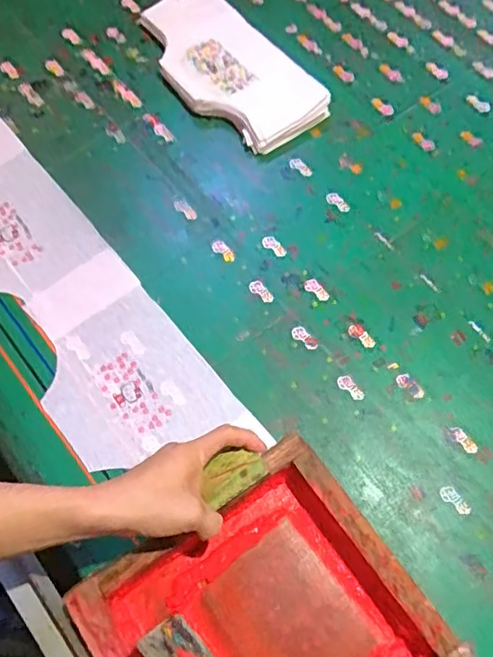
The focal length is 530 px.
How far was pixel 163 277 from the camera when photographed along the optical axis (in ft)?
2.142

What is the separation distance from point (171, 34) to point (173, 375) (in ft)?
1.655

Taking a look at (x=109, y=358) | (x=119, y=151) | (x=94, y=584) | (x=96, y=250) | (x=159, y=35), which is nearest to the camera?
(x=94, y=584)

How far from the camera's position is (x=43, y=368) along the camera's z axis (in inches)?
24.35

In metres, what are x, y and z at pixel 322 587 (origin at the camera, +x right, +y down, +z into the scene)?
(0.071, 0.243, 0.471)

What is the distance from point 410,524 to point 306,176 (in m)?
0.437

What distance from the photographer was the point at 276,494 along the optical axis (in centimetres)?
50.9

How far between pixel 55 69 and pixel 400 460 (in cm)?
69.1

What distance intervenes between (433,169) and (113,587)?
0.606 meters

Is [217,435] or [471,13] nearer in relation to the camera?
[217,435]

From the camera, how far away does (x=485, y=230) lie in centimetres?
64.5

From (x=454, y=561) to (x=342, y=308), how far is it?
290 mm

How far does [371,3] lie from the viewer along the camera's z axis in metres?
0.836

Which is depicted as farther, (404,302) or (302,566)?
(404,302)

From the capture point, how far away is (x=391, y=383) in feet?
1.857

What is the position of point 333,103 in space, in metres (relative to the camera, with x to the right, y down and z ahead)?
(0.116, -0.292, 0.740)

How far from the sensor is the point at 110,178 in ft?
2.334

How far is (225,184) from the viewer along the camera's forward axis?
2.285 ft

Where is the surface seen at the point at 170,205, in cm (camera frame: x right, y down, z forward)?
(-9.3, -14.8, 67.8)

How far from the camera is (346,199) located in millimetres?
677

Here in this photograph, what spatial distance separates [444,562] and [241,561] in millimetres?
196

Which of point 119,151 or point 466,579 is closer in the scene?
point 466,579

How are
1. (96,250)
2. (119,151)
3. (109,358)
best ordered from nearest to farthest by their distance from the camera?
(109,358) < (96,250) < (119,151)
